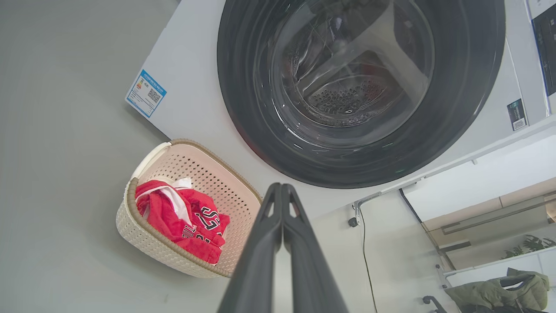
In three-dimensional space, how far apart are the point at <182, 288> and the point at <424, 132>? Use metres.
0.557 metres.

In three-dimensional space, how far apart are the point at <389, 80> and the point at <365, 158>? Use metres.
0.159 metres.

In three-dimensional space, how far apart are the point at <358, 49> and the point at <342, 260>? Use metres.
0.921 metres.

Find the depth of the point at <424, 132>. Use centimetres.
39.2 centimetres.

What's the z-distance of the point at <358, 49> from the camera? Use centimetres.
39.1 centimetres.

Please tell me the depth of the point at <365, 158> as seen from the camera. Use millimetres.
444 millimetres.

